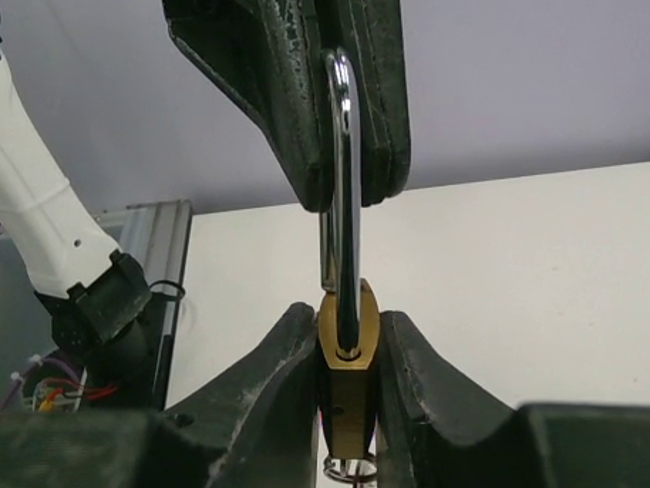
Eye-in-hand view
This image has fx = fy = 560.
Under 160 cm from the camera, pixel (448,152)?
yes
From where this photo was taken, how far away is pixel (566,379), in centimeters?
54.3 cm
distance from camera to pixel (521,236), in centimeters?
70.8 cm
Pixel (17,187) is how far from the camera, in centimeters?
43.9 cm
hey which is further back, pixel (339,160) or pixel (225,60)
pixel (225,60)
